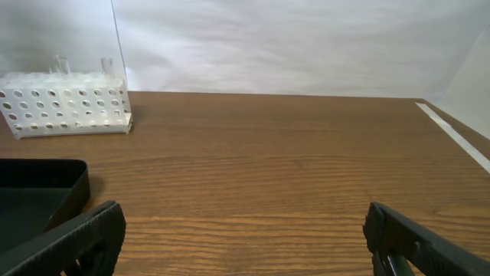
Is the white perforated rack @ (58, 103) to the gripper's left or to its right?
Left.
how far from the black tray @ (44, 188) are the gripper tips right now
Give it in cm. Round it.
35 centimeters.
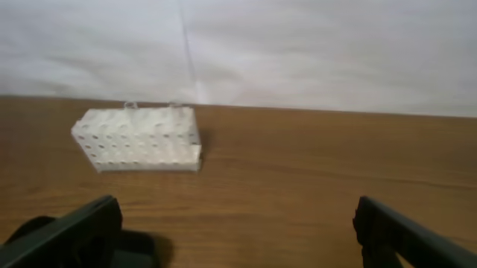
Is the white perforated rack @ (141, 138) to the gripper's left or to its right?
Left.
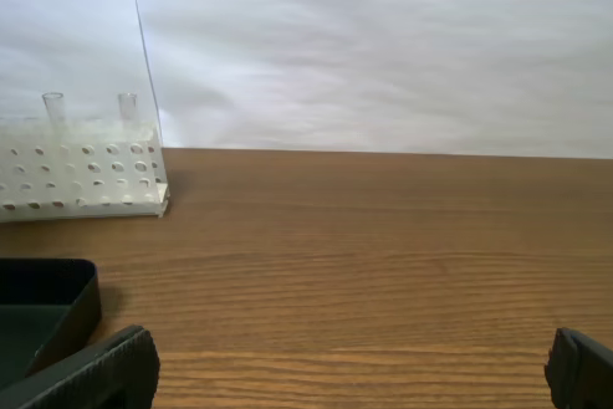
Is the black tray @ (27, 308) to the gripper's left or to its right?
Left.
